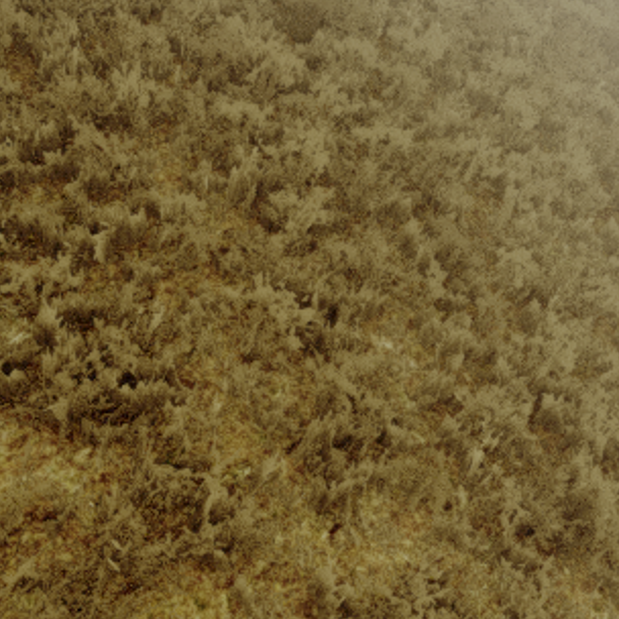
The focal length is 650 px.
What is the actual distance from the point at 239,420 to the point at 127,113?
9.55ft

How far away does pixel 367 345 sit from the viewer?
17.4ft

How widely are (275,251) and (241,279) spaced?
1.47 ft

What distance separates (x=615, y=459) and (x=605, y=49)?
7264mm

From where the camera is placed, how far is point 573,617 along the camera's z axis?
431cm

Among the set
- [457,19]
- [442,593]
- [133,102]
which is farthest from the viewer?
[457,19]

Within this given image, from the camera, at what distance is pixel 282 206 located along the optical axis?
5.41m

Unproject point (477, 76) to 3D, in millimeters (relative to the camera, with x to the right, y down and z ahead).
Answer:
(2133, -2978, 7749)

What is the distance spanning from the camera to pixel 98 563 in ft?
12.5

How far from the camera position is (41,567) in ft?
12.5

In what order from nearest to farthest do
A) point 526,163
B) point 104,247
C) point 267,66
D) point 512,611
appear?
point 512,611 < point 104,247 < point 267,66 < point 526,163

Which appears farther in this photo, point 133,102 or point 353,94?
point 353,94

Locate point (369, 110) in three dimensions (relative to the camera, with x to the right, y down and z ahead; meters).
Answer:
(0.65, -2.14, 6.76)

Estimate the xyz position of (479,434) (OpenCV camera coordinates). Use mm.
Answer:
(1331, 940, 5059)

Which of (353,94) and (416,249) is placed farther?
(353,94)

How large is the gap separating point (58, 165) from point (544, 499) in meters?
4.39

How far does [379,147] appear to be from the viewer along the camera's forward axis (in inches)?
240

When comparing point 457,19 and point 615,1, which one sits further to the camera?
point 615,1

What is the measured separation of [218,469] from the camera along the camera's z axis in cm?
394

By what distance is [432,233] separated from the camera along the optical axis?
6047 mm

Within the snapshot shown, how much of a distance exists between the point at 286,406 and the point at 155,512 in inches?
46.2

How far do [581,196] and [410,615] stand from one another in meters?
4.67

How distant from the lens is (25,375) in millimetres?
4586
